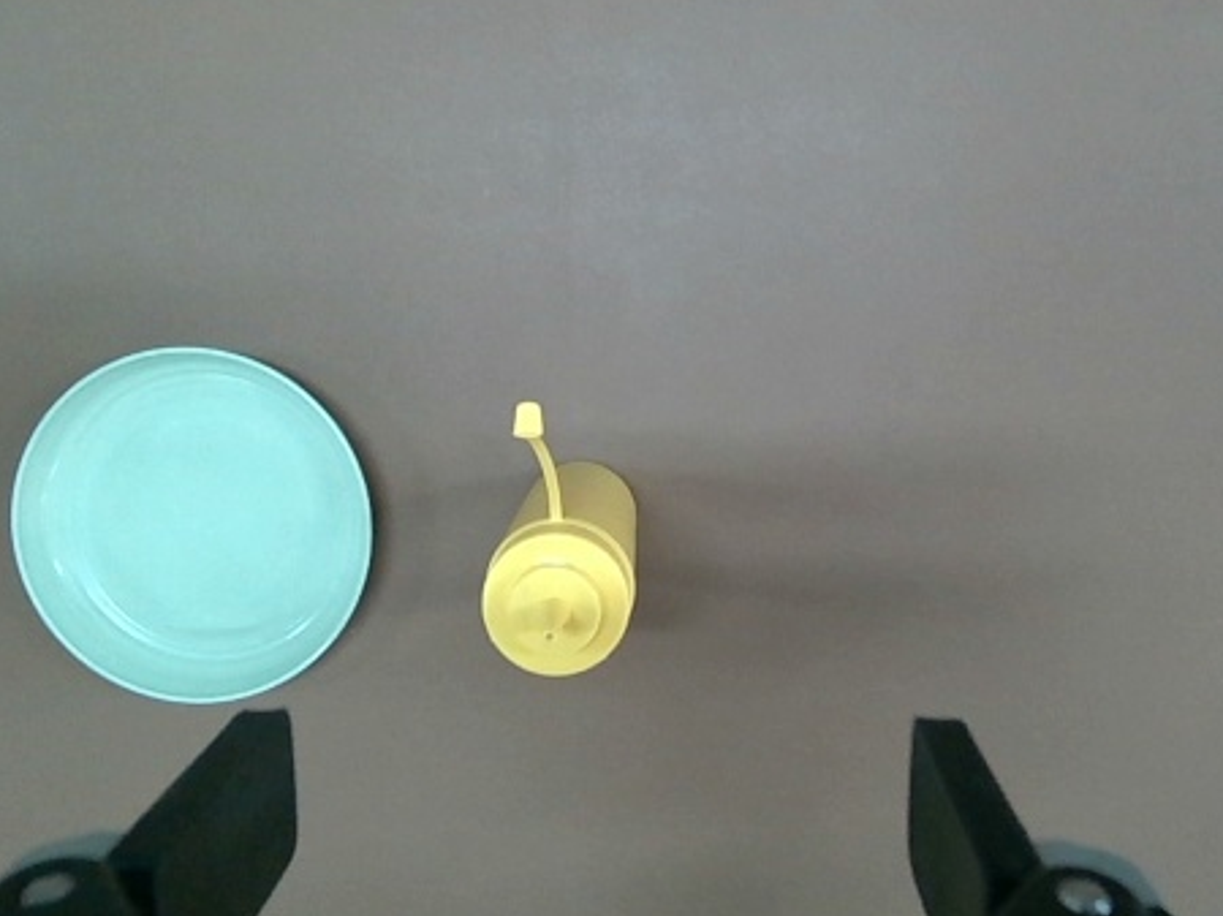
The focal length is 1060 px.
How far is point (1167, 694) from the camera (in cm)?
60.3
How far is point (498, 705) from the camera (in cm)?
60.5
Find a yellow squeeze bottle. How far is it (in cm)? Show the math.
Pixel: (561, 588)
Endpoints: (510, 533), (633, 556)
Size in the image = √((633 - 510)² + (556 - 533)²) = 125 px
Actual size ≈ 5.3 cm
Depth = focal length · actual size / size in the image = 1060 · 5.3 / 125 = 44.9 cm
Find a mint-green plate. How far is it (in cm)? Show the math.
Pixel: (188, 506)
Endpoints: (12, 525), (370, 525)
Size in the image = 370 - 12 = 358 px
Actual size ≈ 19.7 cm
Depth = focal length · actual size / size in the image = 1060 · 19.7 / 358 = 58.3 cm
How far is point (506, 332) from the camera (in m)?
0.589
